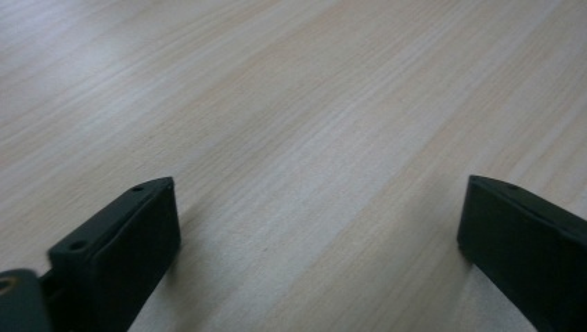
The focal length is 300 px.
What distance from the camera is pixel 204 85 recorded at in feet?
0.426

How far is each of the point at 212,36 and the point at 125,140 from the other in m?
0.064

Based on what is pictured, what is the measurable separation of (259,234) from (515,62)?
0.139m

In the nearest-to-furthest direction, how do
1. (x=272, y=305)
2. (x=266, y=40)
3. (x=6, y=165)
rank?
1. (x=272, y=305)
2. (x=6, y=165)
3. (x=266, y=40)

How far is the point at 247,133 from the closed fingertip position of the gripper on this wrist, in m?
0.035

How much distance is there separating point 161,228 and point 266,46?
10.0 cm

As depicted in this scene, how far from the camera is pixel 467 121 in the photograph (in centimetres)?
12.3

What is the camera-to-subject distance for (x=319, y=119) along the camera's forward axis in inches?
4.81

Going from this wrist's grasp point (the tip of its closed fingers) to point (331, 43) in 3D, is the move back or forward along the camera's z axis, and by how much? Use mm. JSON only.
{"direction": "forward", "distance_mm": 28}

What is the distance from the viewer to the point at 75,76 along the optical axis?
0.131 meters

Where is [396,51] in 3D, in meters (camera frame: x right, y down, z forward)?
(0.048, -0.054, 0.140)

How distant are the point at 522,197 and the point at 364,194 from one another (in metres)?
0.047

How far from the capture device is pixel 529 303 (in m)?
0.066

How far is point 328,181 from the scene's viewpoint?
0.360 ft

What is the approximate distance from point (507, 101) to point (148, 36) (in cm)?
16.5

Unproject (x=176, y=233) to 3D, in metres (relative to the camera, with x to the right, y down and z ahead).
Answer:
(-0.033, 0.019, 0.084)

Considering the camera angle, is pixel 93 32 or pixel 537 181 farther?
pixel 93 32

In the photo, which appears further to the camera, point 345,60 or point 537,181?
point 345,60

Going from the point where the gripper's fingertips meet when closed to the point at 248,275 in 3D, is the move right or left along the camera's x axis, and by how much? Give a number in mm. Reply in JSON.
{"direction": "left", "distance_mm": 24}

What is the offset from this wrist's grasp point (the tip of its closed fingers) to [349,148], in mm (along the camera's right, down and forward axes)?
(12, -14, 2)

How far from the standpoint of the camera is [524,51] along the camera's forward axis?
0.462ft

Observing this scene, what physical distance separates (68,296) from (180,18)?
0.138 meters

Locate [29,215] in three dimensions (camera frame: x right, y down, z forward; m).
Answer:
(-0.091, 0.017, 0.103)

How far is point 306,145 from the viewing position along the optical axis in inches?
4.59

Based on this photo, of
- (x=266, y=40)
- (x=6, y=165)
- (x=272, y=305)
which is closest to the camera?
(x=272, y=305)

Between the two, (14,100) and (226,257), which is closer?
(226,257)

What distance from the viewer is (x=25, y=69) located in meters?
0.133
